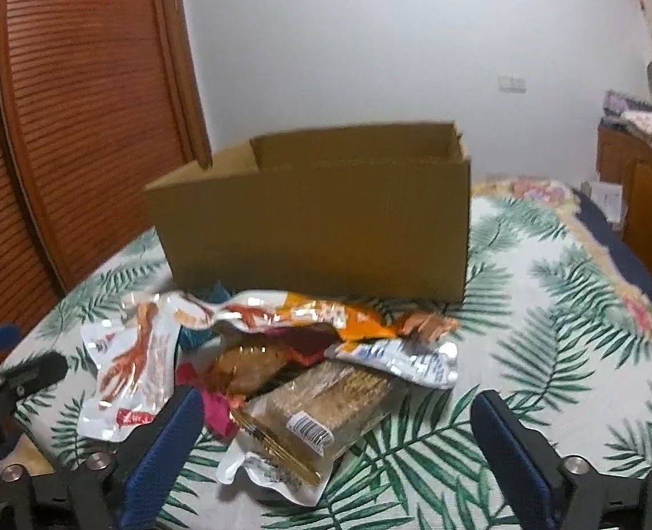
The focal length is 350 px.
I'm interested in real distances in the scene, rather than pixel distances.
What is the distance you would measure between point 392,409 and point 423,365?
0.033 meters

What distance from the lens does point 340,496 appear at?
0.153 m

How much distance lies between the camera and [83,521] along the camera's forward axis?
4.3cm

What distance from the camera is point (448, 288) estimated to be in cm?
27.9

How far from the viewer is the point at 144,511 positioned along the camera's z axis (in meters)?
0.060

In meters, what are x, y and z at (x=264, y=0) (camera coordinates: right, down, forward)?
(-0.398, -1.671, 1.710)

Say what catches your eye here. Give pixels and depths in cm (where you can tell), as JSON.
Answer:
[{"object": "clear wafer pack", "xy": [324, 410]}, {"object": "open cardboard box", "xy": [313, 217], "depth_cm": 27.8}, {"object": "floral blanket", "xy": [630, 313]}, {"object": "orange packet", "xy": [313, 316], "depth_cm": 24.9}, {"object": "long chicken-foot packet", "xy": [132, 370], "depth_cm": 23.3}]

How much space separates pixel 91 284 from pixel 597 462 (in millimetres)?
603

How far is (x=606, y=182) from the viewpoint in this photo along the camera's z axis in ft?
5.114

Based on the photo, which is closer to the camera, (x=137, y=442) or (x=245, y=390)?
(x=137, y=442)

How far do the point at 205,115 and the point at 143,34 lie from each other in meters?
1.316

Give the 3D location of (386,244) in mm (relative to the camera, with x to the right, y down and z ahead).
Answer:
(48, -16, 274)

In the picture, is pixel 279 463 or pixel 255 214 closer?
pixel 279 463

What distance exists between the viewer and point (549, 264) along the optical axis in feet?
1.027

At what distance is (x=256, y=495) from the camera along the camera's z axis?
15.8 centimetres

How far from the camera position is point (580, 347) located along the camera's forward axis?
210 mm

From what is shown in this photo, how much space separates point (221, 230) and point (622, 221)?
2035 millimetres

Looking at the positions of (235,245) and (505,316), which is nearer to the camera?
(505,316)
